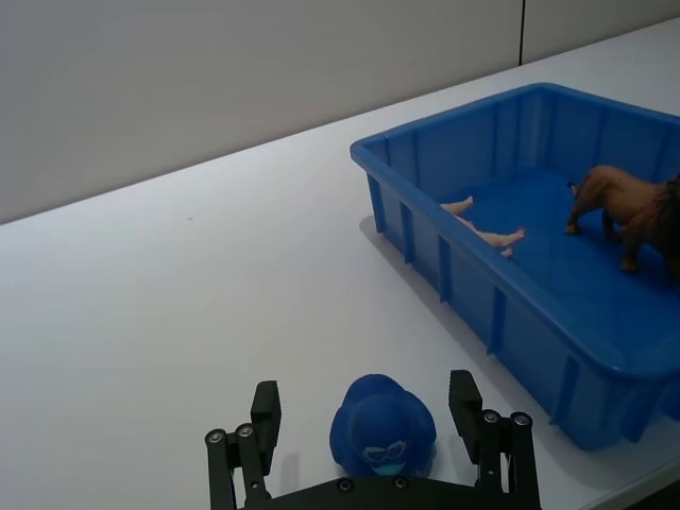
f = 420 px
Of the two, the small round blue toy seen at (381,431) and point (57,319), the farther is point (57,319).
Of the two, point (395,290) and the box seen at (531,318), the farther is point (395,290).
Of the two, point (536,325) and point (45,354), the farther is point (45,354).
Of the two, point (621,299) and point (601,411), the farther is point (621,299).
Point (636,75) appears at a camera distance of 500 millimeters.
